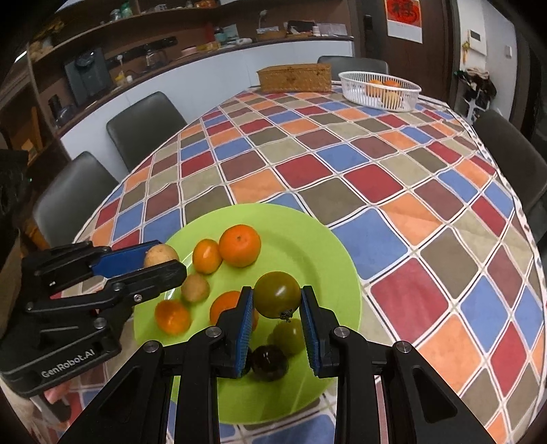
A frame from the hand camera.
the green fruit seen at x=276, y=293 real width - 3 centimetres
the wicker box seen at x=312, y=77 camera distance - 56 centimetres
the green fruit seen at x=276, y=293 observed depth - 11 centimetres
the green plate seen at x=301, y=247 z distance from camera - 20 centimetres
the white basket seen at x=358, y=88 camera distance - 45 centimetres
